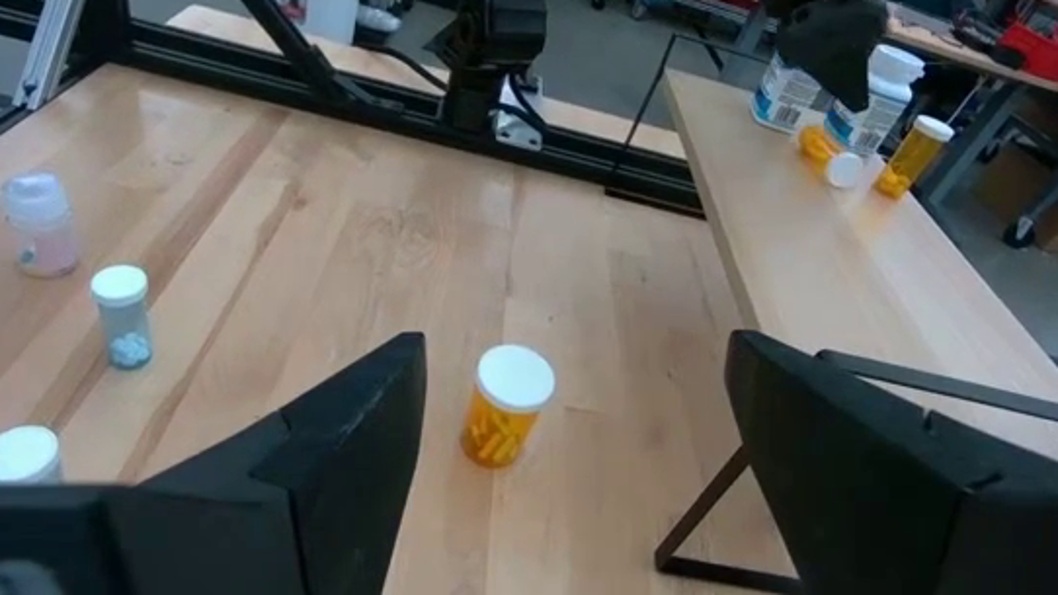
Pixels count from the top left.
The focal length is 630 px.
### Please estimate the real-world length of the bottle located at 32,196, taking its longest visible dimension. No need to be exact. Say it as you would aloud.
Seven centimetres

